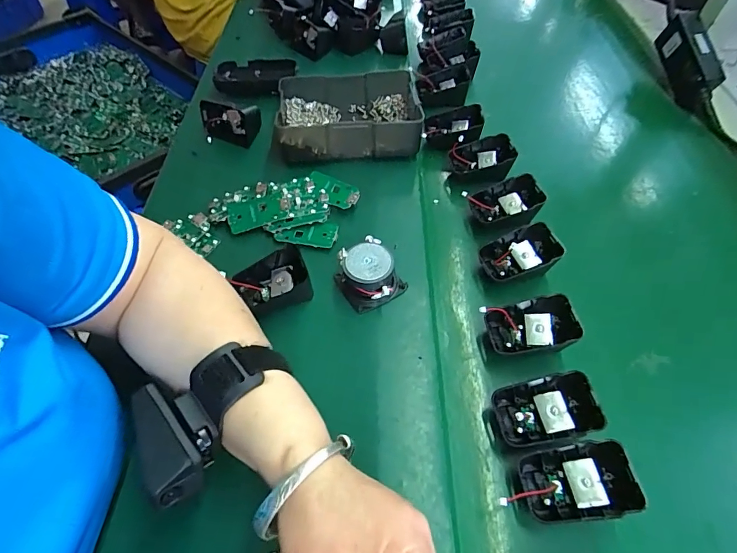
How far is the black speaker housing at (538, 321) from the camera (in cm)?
34.7
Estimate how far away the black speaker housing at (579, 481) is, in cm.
27.6
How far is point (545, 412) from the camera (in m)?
0.287
